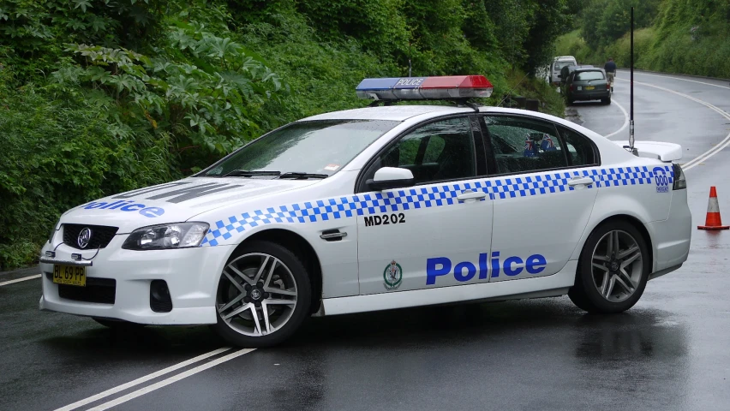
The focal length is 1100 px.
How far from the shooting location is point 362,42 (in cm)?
2623

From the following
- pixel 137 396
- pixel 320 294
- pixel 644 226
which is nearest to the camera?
pixel 137 396

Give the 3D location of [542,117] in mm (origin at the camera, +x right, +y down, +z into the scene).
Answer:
(1333, -658, 8250)

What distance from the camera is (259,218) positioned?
6.76 m

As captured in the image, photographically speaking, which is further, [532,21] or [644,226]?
[532,21]

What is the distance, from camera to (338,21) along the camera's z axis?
25.8m

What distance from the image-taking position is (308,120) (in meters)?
8.44

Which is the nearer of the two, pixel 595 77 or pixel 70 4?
pixel 70 4

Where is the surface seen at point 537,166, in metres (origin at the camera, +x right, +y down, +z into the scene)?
(1.27, -0.29, 8.09)

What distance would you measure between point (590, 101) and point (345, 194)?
45501 mm

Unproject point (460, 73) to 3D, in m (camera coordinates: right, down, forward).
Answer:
(2.91, -4.03, 33.53)

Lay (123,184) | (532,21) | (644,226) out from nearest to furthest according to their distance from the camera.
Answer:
(644,226) → (123,184) → (532,21)

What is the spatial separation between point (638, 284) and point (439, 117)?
2060 millimetres

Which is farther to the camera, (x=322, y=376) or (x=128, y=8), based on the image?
(x=128, y=8)

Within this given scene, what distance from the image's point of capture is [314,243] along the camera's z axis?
6.95 meters

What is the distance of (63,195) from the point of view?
488 inches

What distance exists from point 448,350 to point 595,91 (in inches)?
1670

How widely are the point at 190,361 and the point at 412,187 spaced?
1.91 meters

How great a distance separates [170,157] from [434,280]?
25.5 feet

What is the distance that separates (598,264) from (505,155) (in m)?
1.13

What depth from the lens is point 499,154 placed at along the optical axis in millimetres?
7918

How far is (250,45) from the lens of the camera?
21172 mm

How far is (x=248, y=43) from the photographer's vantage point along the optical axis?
21.3 meters
